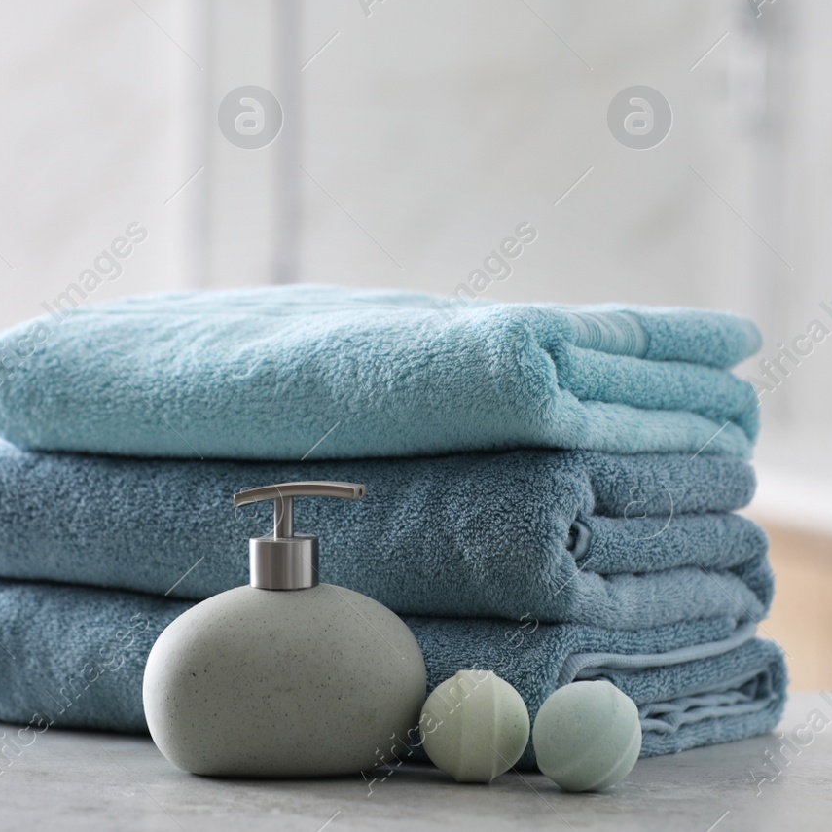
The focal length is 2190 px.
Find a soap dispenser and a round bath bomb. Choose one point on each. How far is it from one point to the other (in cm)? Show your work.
Soap dispenser: pixel (284, 666), depth ≈ 90.2 cm
Round bath bomb: pixel (474, 727), depth ≈ 91.7 cm
Gap across the image ≈ 8.3 cm
Depth gap = 91.7 - 90.2 = 1.5 cm
Straight-line distance = sqrt(gap across the image^2 + depth gap^2) = sqrt(8.3^2 + 1.5^2) = 8.4 cm
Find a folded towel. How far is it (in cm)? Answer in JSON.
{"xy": [118, 636], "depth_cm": 102.1}
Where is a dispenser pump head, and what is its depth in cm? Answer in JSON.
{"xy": [282, 541], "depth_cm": 92.6}
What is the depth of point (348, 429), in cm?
96.9
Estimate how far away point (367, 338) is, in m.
0.969
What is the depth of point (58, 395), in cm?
103.8
